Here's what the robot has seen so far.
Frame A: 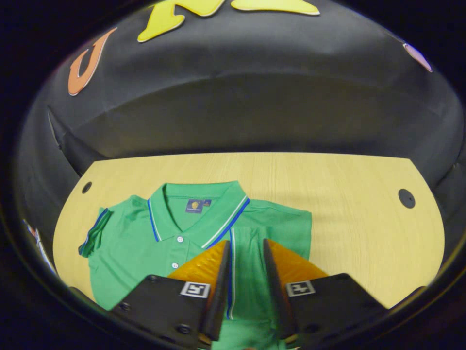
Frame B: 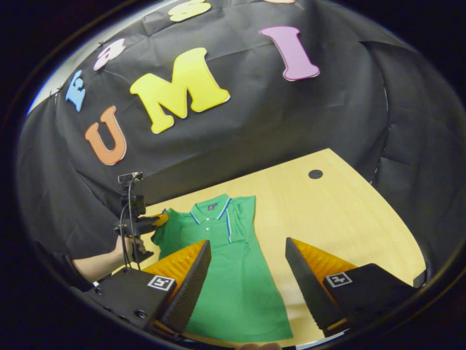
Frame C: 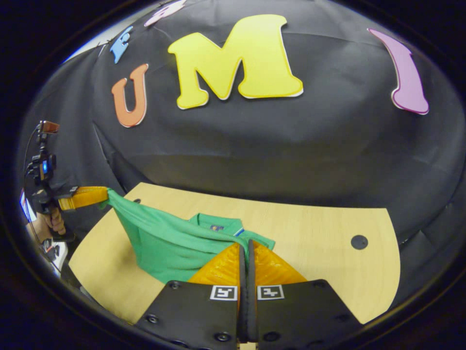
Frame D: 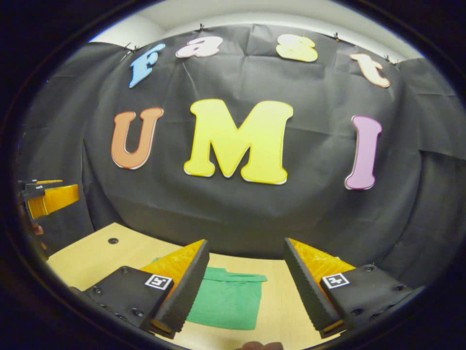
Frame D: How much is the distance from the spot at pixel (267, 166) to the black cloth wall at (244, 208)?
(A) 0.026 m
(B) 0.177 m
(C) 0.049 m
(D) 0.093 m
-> B
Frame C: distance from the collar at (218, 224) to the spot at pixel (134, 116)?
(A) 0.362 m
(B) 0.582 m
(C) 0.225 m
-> B
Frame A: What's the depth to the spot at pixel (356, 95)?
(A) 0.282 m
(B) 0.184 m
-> B
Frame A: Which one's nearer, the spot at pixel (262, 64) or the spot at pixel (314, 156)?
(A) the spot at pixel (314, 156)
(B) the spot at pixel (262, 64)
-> B
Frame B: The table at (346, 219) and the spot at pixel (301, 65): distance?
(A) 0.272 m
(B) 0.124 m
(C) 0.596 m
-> C
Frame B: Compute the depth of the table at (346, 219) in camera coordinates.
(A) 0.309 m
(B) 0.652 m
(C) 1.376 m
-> A
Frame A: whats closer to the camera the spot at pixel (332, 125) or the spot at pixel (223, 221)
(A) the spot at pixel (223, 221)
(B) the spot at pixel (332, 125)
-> A
